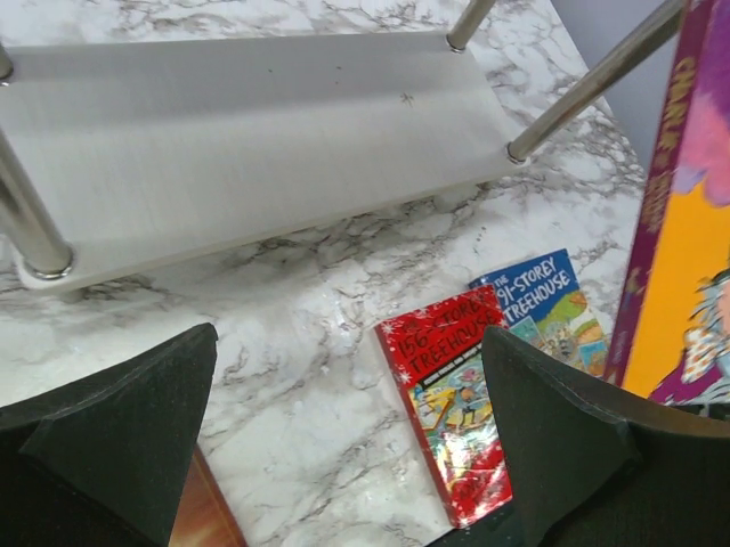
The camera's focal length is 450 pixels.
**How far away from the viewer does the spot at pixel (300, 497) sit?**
37.0 centimetres

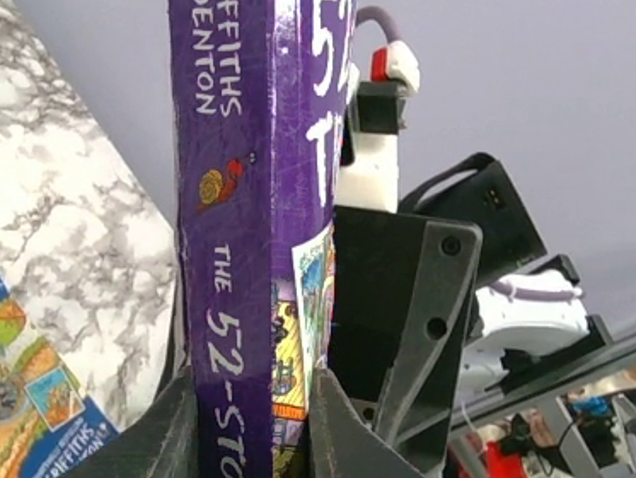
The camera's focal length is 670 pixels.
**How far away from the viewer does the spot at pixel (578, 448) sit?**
84.9 centimetres

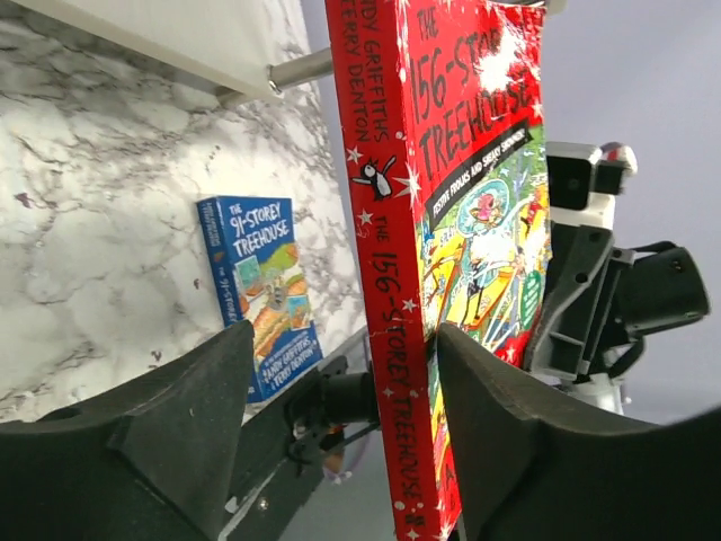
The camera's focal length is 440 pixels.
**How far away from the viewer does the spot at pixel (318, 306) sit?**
63.8 centimetres

